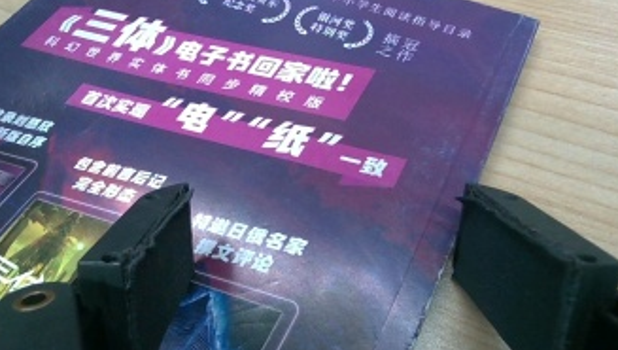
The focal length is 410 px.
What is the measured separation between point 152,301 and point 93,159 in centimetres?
7.5

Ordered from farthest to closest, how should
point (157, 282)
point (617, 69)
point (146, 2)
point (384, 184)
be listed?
point (146, 2), point (617, 69), point (384, 184), point (157, 282)

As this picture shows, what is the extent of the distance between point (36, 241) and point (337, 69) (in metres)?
0.104

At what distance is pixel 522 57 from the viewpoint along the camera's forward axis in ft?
0.438

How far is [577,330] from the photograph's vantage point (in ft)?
0.212

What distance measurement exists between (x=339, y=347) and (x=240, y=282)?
25 mm

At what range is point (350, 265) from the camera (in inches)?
3.47

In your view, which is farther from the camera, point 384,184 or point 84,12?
point 84,12

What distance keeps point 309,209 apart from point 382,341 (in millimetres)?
41

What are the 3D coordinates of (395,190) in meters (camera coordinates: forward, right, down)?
(0.112, 0.023, 0.004)

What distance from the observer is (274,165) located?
0.119 meters

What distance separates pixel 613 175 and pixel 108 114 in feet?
0.502

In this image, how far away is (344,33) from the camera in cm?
14.4

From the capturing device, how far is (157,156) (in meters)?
0.124

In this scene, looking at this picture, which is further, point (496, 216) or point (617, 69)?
point (617, 69)

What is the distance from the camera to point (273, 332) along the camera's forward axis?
0.082 metres

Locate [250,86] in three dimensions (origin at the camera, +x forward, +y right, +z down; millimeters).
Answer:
(135, -19, -29)

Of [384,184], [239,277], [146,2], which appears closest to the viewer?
[239,277]

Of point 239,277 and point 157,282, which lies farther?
point 239,277

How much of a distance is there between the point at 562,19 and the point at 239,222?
133 millimetres

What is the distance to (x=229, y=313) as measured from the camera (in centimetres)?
8.4

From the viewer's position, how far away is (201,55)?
14.4 cm

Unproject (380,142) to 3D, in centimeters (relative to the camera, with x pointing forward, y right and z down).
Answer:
(12.0, 2.0, -0.9)
